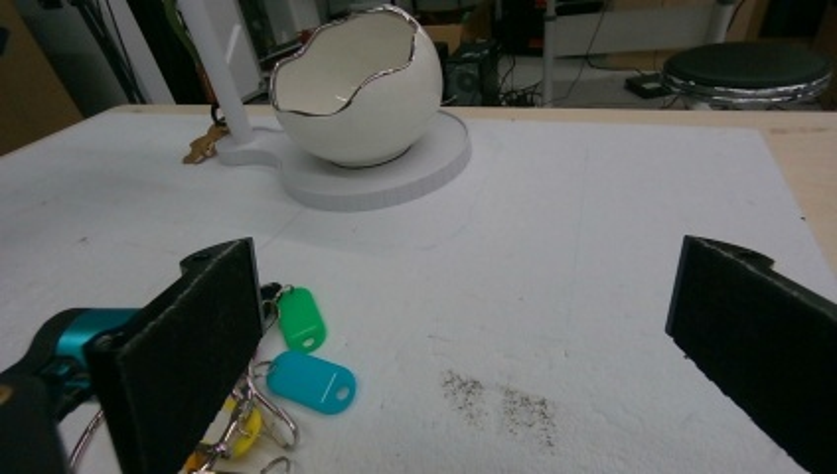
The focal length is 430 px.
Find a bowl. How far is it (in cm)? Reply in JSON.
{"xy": [356, 60], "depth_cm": 37.2}
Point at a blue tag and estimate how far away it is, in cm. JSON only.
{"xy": [308, 380], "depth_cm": 19.7}
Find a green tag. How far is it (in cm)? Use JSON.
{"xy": [301, 320], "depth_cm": 22.8}
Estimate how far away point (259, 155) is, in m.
0.403
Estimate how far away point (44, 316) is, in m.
0.270
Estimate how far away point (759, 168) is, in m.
0.295
